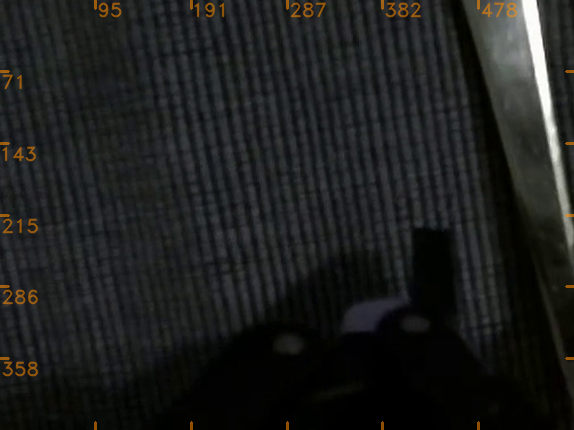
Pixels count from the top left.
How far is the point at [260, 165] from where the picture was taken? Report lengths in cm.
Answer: approximately 18.6 cm
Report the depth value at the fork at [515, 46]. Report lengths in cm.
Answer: approximately 16.6 cm
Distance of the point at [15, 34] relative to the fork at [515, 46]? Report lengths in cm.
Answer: approximately 11.0 cm
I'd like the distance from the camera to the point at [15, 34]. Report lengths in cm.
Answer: approximately 19.5 cm
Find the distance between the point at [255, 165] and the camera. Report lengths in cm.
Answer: approximately 18.6 cm
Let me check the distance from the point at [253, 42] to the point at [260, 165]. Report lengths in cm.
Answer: approximately 2.7 cm
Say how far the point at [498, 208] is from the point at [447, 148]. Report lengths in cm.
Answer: approximately 1.7 cm
